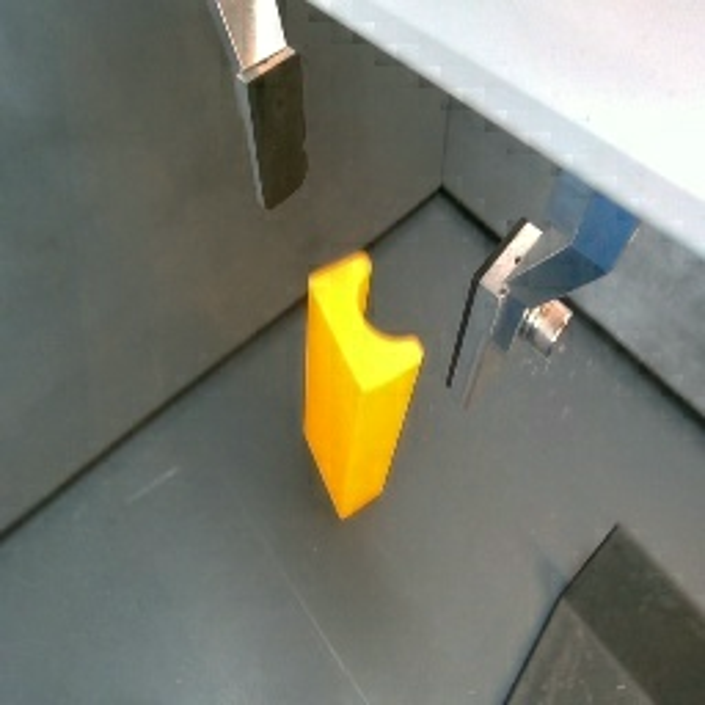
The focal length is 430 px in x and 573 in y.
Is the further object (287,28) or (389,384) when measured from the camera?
(287,28)

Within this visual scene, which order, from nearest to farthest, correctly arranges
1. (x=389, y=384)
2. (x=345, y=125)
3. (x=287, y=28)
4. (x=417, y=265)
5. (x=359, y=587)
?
1. (x=389, y=384)
2. (x=359, y=587)
3. (x=287, y=28)
4. (x=345, y=125)
5. (x=417, y=265)

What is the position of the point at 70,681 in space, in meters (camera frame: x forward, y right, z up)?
(0.193, -0.125, -0.112)

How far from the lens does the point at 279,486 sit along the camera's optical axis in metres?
0.244

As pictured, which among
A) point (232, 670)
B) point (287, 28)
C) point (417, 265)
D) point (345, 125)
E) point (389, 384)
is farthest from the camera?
point (417, 265)

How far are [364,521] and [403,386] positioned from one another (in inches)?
3.58

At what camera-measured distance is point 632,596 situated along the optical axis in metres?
0.208

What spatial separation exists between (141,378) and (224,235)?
3.15 inches

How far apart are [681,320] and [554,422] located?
0.337 ft

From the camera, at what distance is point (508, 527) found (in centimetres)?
24.5

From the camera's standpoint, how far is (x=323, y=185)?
301 mm

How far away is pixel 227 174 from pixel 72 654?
0.205 metres

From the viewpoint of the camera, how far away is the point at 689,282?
0.936 ft

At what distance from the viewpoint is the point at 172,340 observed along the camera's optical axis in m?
0.251

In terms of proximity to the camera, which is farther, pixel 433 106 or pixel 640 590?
pixel 433 106

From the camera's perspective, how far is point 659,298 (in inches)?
11.51

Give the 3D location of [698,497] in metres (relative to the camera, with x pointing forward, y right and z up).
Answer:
(0.264, 0.220, -0.067)

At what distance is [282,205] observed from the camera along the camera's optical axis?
0.933ft

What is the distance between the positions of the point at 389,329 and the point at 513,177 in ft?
0.468

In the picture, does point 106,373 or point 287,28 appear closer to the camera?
point 106,373

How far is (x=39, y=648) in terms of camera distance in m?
0.198

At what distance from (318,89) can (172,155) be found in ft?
0.350

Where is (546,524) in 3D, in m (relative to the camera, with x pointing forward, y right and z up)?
(0.248, 0.117, -0.075)
